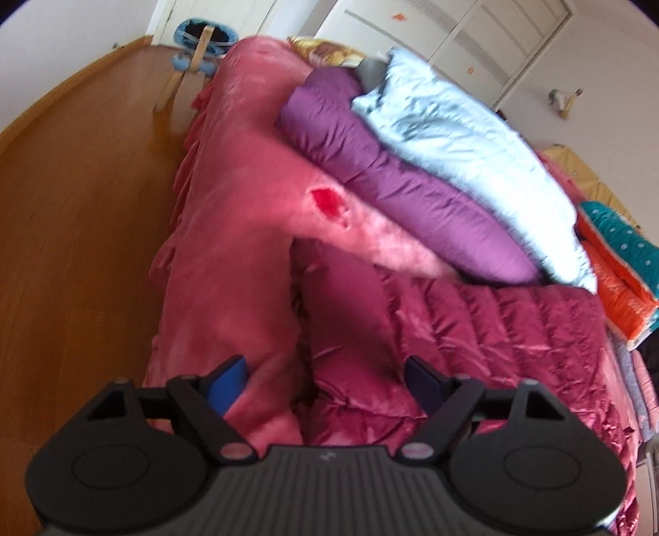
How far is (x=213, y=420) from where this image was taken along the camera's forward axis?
72 millimetres

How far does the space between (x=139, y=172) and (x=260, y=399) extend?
0.932 m

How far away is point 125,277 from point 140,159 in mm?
474

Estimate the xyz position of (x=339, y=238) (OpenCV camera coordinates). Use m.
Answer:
(0.008, -0.036, 0.216)

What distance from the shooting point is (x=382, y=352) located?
14.7cm

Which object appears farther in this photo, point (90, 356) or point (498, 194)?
point (90, 356)

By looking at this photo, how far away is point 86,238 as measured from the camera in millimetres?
574

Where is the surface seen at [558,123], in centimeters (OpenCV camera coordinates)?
(161.2, -116.0, 145.5)

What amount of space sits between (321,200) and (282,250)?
0.068 meters

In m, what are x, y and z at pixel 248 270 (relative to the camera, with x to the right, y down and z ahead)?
(-0.045, -0.010, 0.170)

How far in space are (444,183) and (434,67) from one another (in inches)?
83.29

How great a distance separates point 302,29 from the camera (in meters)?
1.565

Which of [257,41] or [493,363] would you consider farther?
[257,41]

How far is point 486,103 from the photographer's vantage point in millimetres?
1884

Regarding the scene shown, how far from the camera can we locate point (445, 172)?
0.237 metres

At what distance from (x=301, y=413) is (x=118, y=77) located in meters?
1.773

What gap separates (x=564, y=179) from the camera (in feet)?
3.740

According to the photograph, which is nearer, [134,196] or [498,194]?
[498,194]

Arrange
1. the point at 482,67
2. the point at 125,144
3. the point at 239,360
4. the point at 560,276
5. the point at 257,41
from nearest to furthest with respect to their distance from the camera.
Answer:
the point at 239,360
the point at 560,276
the point at 257,41
the point at 125,144
the point at 482,67

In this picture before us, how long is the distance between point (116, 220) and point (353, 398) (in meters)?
0.793

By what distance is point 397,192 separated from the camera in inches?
9.40

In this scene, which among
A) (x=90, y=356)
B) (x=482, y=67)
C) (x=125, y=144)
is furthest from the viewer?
(x=482, y=67)

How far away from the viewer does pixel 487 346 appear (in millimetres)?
198
